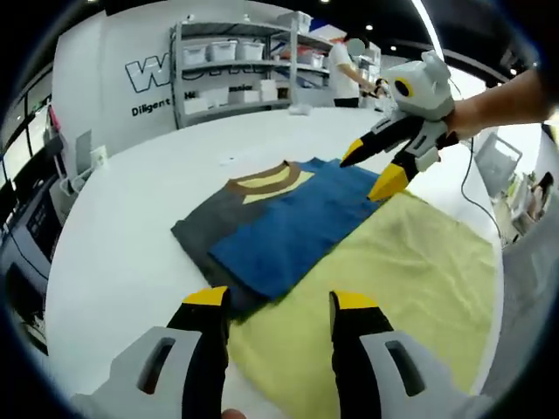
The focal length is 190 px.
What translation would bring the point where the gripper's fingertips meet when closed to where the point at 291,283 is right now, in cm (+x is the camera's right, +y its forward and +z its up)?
(1.0, 3.0, -1.5)

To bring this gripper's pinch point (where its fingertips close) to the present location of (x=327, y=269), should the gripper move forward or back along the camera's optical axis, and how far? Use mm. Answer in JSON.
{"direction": "forward", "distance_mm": 49}

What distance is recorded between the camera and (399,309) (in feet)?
0.43

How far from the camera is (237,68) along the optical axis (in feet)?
6.86

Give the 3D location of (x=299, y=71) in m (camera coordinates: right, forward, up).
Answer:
(0.284, 2.612, 2.434)

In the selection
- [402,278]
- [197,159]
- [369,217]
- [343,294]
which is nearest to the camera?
[343,294]

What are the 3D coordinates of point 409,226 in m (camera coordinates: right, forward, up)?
(0.179, 0.219, -0.025)

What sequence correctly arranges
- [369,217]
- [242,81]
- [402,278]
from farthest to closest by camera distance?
1. [242,81]
2. [369,217]
3. [402,278]

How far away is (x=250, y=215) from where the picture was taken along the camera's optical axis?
0.759ft

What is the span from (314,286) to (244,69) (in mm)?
3025

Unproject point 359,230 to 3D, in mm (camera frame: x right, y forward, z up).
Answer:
(95, 216, -26)

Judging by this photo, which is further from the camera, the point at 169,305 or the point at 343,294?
the point at 169,305

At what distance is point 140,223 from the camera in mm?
222

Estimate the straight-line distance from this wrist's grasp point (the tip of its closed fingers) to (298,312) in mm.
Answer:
42

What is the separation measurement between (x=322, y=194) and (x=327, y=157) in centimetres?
16.8

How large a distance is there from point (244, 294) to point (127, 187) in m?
0.39

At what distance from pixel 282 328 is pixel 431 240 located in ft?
0.74

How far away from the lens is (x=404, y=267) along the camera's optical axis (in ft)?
0.55

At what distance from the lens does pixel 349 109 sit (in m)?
1.32

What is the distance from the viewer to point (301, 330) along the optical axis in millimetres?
126

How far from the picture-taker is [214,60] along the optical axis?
4.588 feet

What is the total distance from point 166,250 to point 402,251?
282mm

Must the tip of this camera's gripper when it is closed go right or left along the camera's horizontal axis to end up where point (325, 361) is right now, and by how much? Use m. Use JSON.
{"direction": "right", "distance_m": 0.035}

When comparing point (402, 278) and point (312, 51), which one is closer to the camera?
point (402, 278)

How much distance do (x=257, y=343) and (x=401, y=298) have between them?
0.456 ft

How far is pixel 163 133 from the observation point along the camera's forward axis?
191.4 cm

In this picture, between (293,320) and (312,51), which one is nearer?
(293,320)
